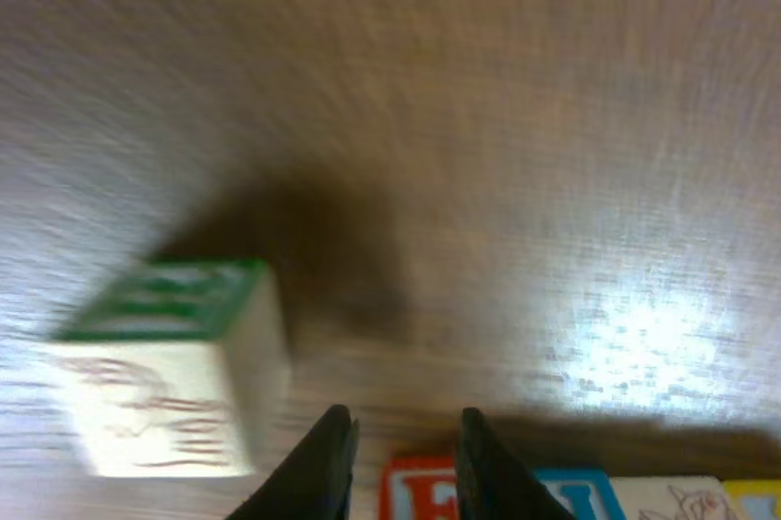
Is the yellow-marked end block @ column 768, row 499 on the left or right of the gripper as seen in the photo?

My answer: right.

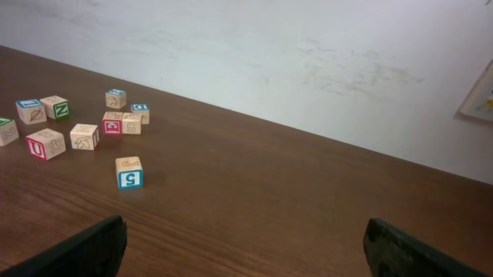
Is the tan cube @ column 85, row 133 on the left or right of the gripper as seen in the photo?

My answer: left.

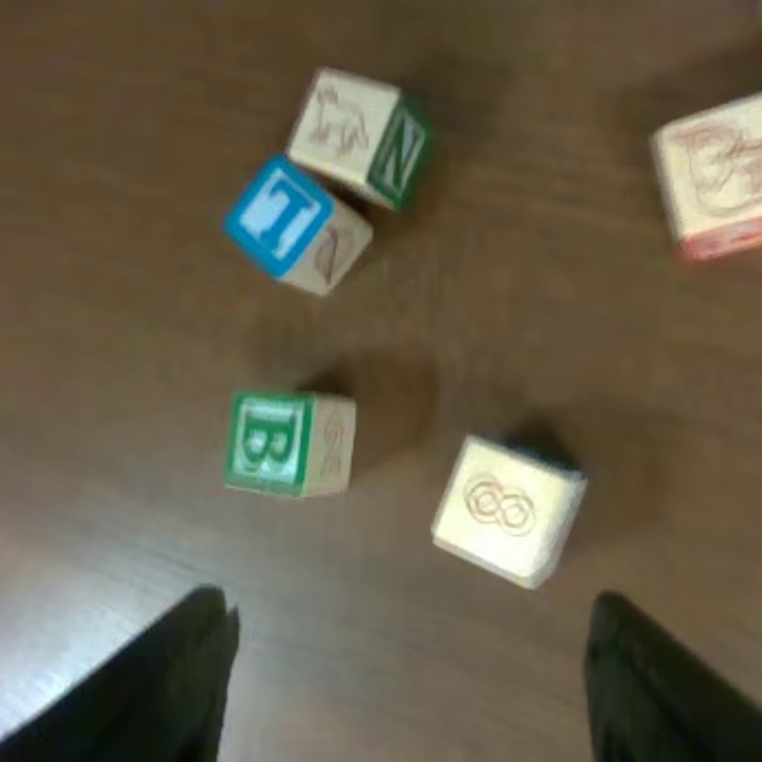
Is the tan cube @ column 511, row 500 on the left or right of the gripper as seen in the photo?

My answer: right.

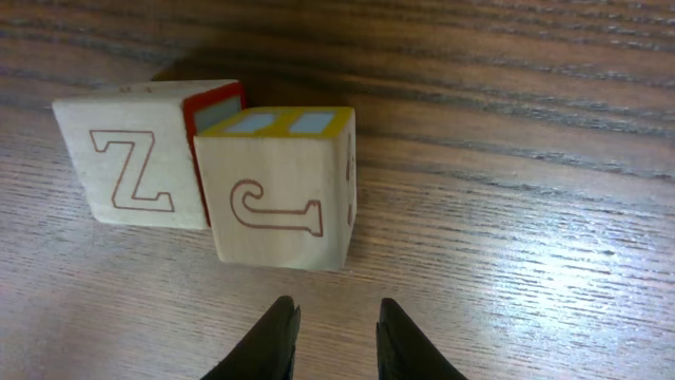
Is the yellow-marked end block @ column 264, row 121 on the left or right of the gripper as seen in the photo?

My answer: left.

